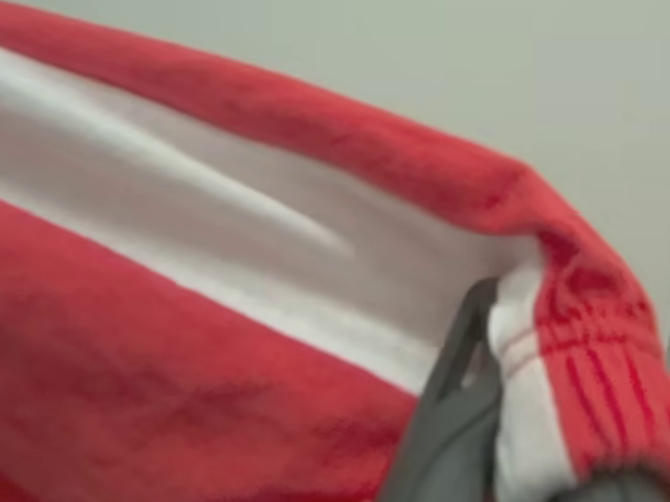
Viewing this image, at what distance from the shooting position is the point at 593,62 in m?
0.505

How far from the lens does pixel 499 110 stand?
1.810ft

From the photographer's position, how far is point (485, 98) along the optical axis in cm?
55.9

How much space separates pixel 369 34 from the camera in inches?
24.37

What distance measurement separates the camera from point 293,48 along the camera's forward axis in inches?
26.16

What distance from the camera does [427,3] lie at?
584mm
